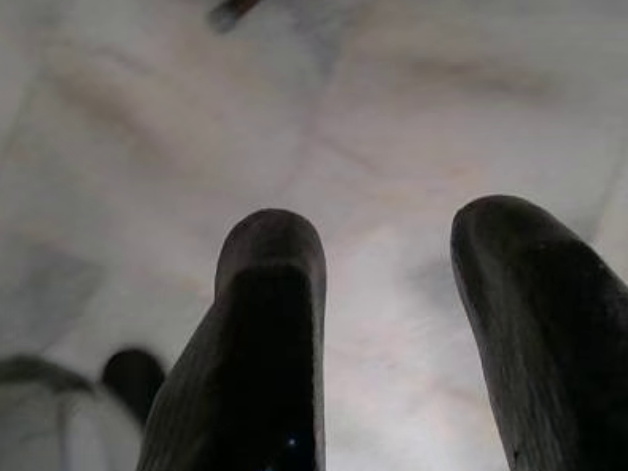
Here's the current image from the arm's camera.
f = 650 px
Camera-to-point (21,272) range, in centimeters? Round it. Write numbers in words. sixty-four centimetres
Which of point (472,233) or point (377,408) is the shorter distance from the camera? point (472,233)
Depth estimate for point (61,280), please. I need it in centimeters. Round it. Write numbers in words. sixty-four centimetres
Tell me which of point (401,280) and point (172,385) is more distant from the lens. point (401,280)
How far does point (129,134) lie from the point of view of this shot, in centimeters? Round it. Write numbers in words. sixty-five centimetres
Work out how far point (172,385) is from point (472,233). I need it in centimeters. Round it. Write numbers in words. five centimetres
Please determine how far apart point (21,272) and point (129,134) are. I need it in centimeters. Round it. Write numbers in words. seventeen centimetres
